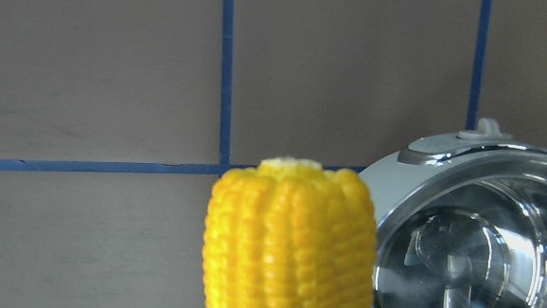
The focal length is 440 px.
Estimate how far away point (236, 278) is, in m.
0.12
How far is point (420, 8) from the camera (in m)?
0.41
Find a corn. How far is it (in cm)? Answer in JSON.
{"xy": [289, 253], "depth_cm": 11.2}
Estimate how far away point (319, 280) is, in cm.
11.4
